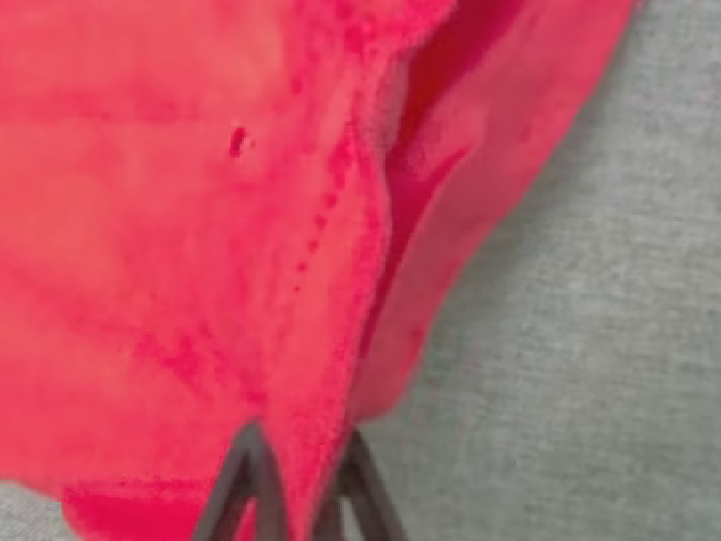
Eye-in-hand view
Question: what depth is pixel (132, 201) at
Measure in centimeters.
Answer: 16

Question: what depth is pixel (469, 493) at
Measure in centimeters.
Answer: 15

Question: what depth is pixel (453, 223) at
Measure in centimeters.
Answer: 15

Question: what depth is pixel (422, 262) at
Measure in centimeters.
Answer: 15

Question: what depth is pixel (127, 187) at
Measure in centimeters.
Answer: 16

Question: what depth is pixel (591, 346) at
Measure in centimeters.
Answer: 15

